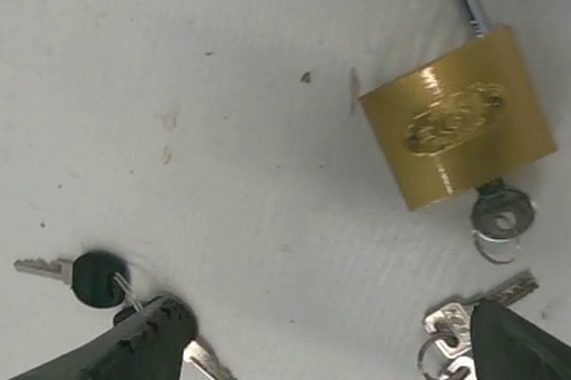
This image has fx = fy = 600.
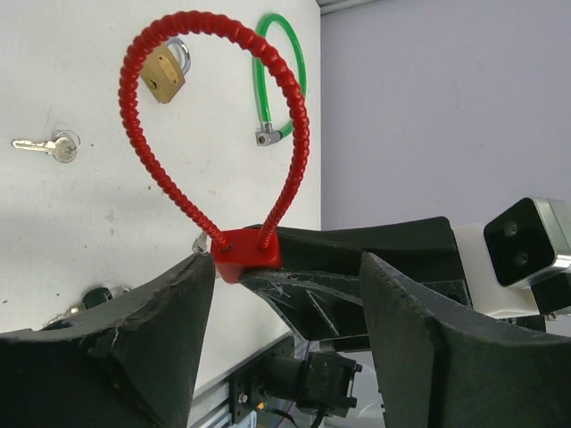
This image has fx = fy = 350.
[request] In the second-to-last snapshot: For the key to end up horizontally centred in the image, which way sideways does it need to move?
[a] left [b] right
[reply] b
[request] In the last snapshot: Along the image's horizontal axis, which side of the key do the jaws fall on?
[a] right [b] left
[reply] a
